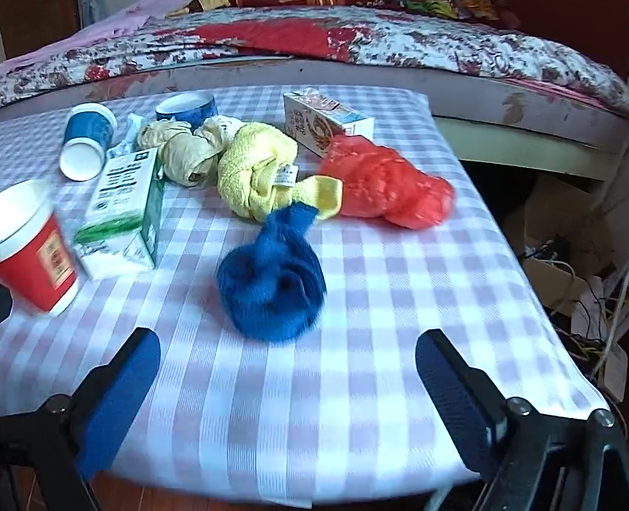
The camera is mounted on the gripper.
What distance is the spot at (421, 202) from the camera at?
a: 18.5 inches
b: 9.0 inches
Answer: b
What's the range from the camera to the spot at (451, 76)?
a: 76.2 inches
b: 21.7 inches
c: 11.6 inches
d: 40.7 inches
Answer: b
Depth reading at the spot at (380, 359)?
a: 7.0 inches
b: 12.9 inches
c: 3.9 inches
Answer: a
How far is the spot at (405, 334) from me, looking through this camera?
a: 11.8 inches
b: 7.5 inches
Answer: b
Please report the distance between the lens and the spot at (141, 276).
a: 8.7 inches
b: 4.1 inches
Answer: a
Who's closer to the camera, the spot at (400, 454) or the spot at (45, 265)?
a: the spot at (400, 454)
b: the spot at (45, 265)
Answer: a
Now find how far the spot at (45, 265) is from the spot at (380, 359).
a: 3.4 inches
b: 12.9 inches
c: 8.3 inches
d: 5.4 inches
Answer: c
